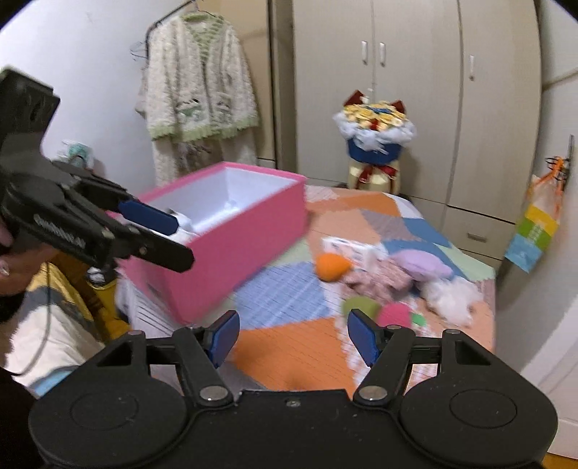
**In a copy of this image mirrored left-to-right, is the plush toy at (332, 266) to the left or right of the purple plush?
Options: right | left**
right

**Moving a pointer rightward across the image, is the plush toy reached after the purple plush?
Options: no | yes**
no

